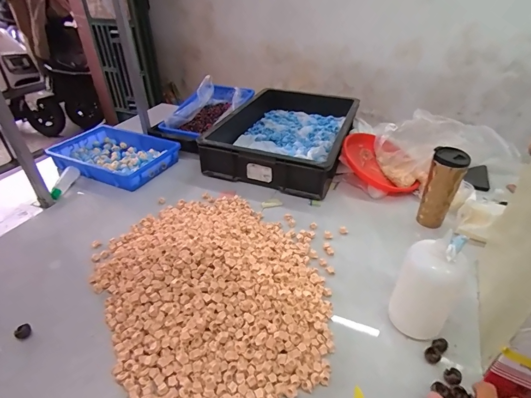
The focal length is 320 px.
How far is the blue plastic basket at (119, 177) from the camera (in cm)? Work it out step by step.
Edges: (46, 153), (179, 144)
Actual size ~ 44.4 cm
Apparent size = sqrt((179 - 46)**2 + (153 - 144)**2) = 133 px
Depth = focal length * actual size / apparent size = 320 * 44.4 / 133 = 106.8 cm
